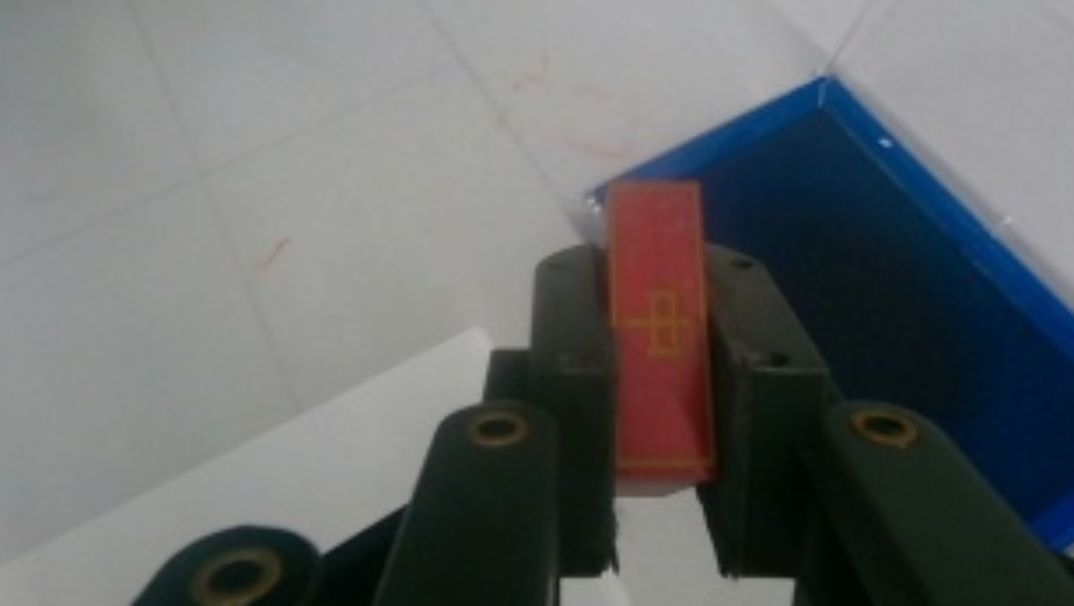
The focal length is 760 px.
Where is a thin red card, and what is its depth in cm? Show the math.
Location: (662, 327)
Edge pixels: (652, 185), (668, 489)
Size in pixels = √((668 − 652)² + (489 − 185)²) = 304 px
Real size ≈ 3.7 cm
Depth = focal length × real size ÷ size in pixels = 760 × 3.7 ÷ 304 = 9.2 cm
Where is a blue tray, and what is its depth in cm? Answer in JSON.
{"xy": [953, 320], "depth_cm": 18.7}
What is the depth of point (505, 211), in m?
0.227
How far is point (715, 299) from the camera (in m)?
0.090
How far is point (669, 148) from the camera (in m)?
0.236
